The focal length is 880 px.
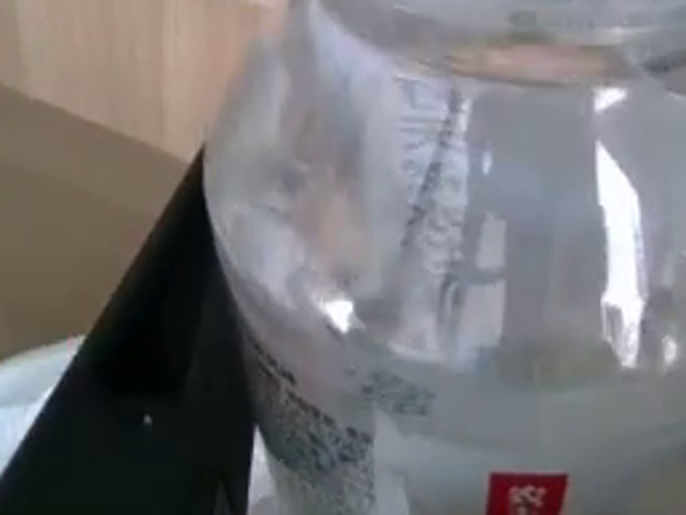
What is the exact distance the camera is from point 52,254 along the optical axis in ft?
1.616

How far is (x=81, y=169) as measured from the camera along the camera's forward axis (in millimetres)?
521

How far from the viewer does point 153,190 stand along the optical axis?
0.518 m

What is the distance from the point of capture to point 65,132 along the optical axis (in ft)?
1.723

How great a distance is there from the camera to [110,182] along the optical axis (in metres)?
0.518
